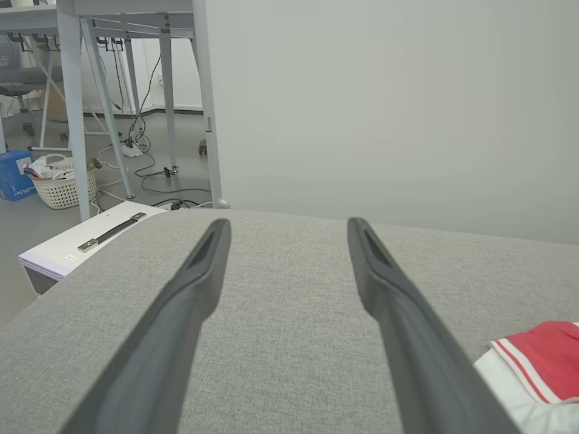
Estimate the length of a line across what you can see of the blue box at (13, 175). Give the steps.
Real size ≈ 21.3 cm
Opposite edges: (6, 151), (20, 199)
Size in the image = √((20 - 6)² + (199 - 151)²) = 50 px
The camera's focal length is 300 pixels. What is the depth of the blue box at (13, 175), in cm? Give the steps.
Distance = focal length · real size / size in the image = 300 · 21.3 / 50 = 127.8 cm
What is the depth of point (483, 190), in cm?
59.2
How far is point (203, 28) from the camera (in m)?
0.59
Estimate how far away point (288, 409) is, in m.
0.20
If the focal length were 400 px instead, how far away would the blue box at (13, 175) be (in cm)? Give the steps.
Distance = focal length · real size / size in the image = 400 · 21.3 / 50 = 170.4 cm
